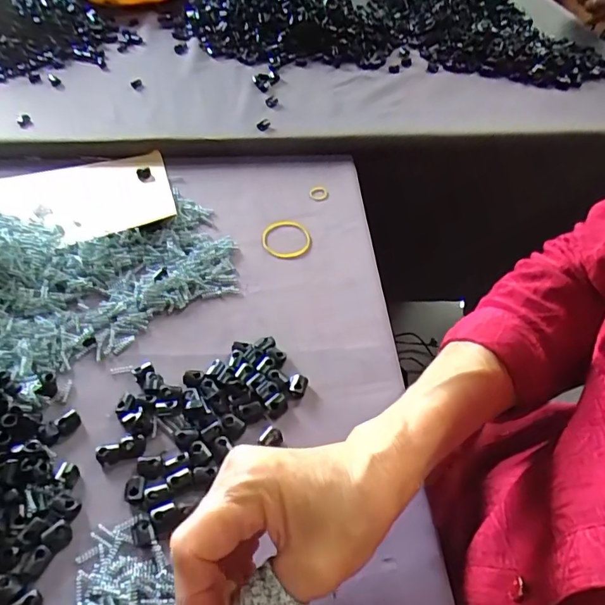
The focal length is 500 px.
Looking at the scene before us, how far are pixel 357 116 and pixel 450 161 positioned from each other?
0.407ft

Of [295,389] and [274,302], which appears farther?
[274,302]

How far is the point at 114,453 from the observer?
12.51 inches

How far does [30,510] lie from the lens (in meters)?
0.291

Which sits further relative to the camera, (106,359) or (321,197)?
(321,197)

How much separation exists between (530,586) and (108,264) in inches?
14.87

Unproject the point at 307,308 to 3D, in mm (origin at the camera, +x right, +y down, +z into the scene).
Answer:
(4, 5, 411)

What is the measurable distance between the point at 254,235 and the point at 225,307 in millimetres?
94

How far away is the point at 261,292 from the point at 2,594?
0.257 metres

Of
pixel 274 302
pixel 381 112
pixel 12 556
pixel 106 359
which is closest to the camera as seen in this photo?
pixel 12 556

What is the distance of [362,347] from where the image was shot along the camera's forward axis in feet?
1.259

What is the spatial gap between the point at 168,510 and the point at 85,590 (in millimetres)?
55

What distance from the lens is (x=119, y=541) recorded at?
0.927 ft

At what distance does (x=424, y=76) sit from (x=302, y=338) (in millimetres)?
488

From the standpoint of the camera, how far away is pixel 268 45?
0.735 metres

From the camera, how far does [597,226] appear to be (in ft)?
1.044

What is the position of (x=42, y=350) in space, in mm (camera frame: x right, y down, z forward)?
(-191, 35, 369)

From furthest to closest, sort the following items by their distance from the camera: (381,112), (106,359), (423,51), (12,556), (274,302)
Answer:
(423,51), (381,112), (274,302), (106,359), (12,556)

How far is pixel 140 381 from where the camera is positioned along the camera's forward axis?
1.179ft

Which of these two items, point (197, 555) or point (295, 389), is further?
point (295, 389)

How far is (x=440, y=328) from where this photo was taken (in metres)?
0.983

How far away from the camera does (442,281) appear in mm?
787

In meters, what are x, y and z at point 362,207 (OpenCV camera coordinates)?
(0.059, -0.094, 0.494)
